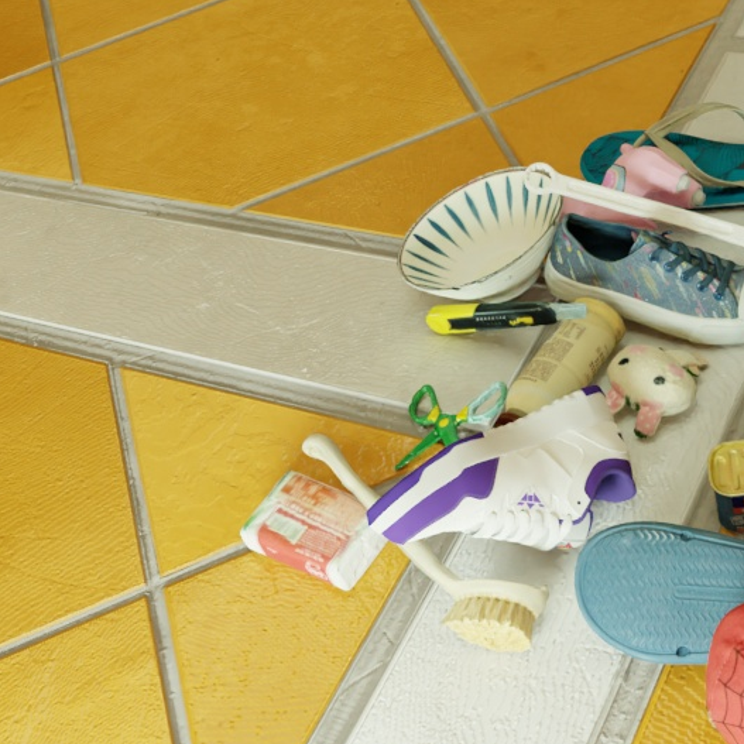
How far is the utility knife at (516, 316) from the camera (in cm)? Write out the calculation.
Edges: (425, 320), (587, 314)
Physical size across the view ≈ 14.9 cm
Apparent size = √((587 - 425)² + (320 - 314)²) = 162 px
Focal length ≈ 1300 px
Depth = focal length × physical size / apparent size = 1300 × 14.9 / 162 = 119.6 cm
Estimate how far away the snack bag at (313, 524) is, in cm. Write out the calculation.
Edges: (260, 503), (377, 555)
Physical size across the view ≈ 11.0 cm
Apparent size = √((377 - 260)² + (555 - 503)²) = 128 px
Depth = focal length × physical size / apparent size = 1300 × 11.0 / 128 = 111.7 cm
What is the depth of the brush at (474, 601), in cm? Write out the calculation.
Edges: (301, 448), (539, 615)
Physical size across the view ≈ 23.5 cm
Apparent size = √((539 - 301)² + (615 - 448)²) = 291 px
Depth = focal length × physical size / apparent size = 1300 × 23.5 / 291 = 105.0 cm
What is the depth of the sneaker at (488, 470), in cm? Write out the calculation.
Edges: (372, 528), (619, 426)
Physical size across the view ≈ 21.2 cm
Apparent size = √((619 - 372)² + (528 - 426)²) = 267 px
Depth = focal length × physical size / apparent size = 1300 × 21.2 / 267 = 103.2 cm
